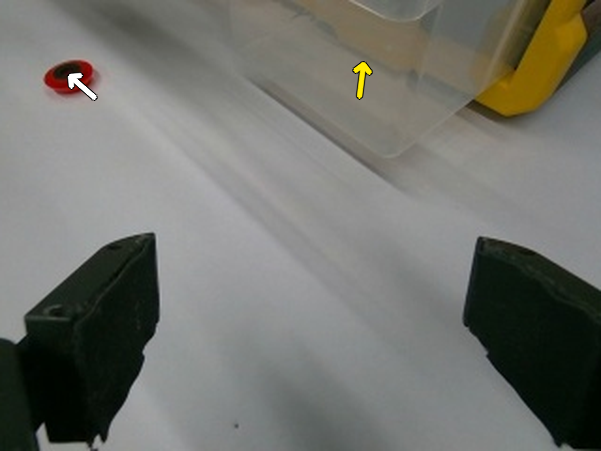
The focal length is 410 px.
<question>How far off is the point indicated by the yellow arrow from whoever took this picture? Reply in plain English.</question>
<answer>Relative to the camera, the point indicated by the yellow arrow sits at a depth of 6.6 in.</answer>
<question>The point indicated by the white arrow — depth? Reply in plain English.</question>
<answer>Relative to the camera, the point indicated by the white arrow sits at a depth of 9.5 in.</answer>
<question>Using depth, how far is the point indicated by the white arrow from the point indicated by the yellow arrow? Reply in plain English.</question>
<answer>From the point indicated by the white arrow to the point indicated by the yellow arrow it is 7.3 in.</answer>
